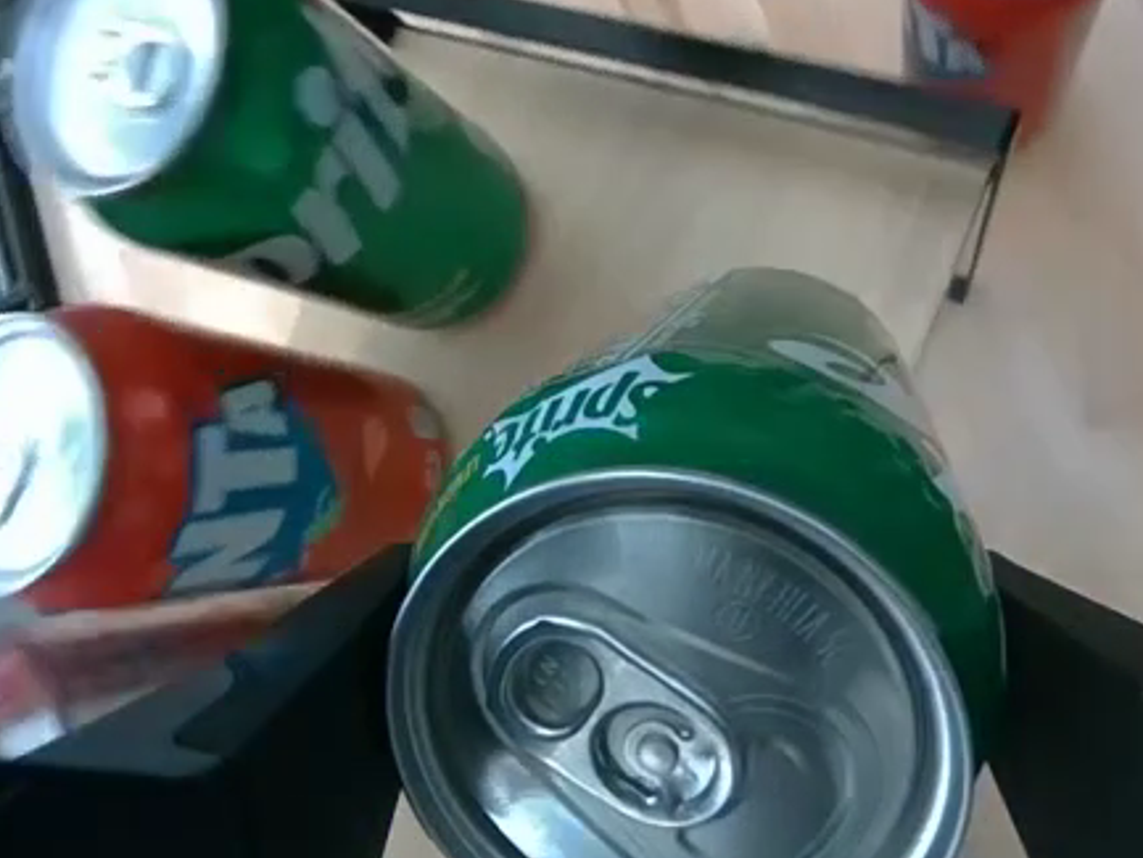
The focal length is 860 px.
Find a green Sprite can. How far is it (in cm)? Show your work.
Location: (695, 669)
Endpoints: (413, 586), (991, 586)
Span in the image = 991 − 413 = 578 px
True span ≈ 5.6 cm
Distance = focal length × true span ÷ span in the image = 860 × 5.6 ÷ 578 = 8.3 cm
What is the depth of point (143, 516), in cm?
16.3
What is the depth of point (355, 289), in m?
0.212
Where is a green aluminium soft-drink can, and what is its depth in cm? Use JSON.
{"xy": [220, 112], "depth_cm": 15.5}
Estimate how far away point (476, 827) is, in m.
0.088
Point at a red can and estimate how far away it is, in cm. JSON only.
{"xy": [149, 458], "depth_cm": 16.2}
